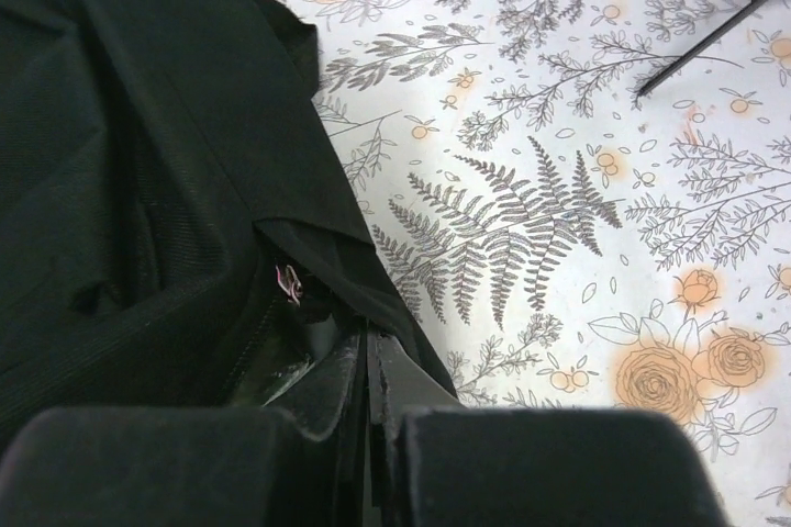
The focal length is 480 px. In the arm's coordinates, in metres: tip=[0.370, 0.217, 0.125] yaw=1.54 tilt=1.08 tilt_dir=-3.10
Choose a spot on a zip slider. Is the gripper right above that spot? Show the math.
Zip slider: at (289, 284)
Going straight down, the gripper lands at: (401, 342)
Error right in the image ≈ -0.026 m
Error up in the image ≈ 0.014 m
Image right, in the arm's axes = (cos(yaw), sin(yaw)) = (cos(1.54), sin(1.54)) = (0.031, 1.000)
Image up, in the arm's axes = (-sin(yaw), cos(yaw)) = (-1.000, 0.031)
Move = error right × image right + error up × image up = -0.026 × (0.031, 1.000) + 0.014 × (-1.000, 0.031) = (-0.015, -0.026) m
Target = tip + move = (0.370, 0.217) + (-0.015, -0.026) = (0.355, 0.191) m
Length of the move = √((-0.015)² + (-0.026)²) = 0.030 m
Lined up (within 0.02 m)? 0.030 ≥ 0.02, so no
